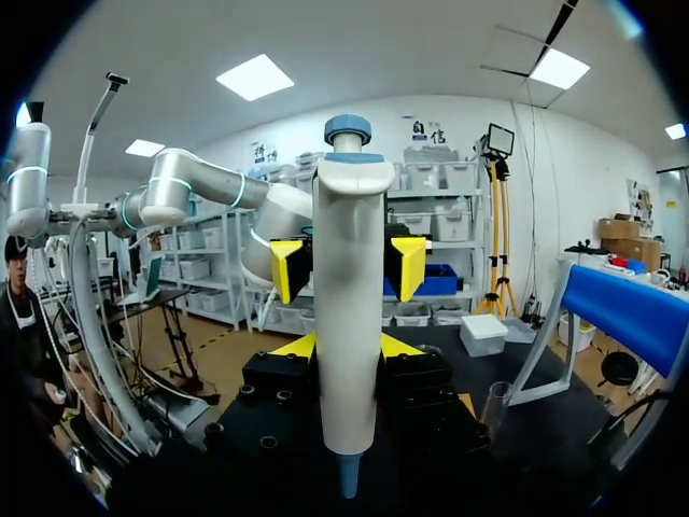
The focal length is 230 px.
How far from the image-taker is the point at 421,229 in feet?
5.488

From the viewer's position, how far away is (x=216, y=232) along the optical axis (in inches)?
88.35

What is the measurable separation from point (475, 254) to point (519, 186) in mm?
991

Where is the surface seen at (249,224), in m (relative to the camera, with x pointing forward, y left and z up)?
(2.462, 1.167, 0.315)

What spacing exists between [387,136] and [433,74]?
0.892m

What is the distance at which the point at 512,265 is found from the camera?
6.610 ft

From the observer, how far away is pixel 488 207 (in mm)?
1553

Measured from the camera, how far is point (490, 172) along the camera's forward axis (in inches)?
62.46

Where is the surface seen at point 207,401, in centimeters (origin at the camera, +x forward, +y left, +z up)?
(104.8, 95.0, -100.1)

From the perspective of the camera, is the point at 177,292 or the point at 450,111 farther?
the point at 450,111

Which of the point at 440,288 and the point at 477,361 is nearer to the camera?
the point at 477,361

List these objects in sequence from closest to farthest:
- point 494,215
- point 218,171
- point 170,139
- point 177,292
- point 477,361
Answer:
point 477,361
point 218,171
point 177,292
point 494,215
point 170,139

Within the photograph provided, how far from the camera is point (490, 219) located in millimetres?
1567

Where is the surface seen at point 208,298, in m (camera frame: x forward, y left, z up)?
(2.495, 1.828, -0.614)

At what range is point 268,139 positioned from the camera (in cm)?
259.2

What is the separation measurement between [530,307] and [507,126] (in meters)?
2.092

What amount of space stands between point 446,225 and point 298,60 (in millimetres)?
1944

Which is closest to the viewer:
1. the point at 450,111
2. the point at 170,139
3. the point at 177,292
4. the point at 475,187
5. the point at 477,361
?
the point at 477,361

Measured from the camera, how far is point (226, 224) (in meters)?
2.219

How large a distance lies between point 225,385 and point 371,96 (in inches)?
125.07

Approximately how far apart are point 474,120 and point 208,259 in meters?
3.979

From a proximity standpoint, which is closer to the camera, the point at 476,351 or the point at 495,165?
the point at 476,351

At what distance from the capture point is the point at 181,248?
2.560 meters
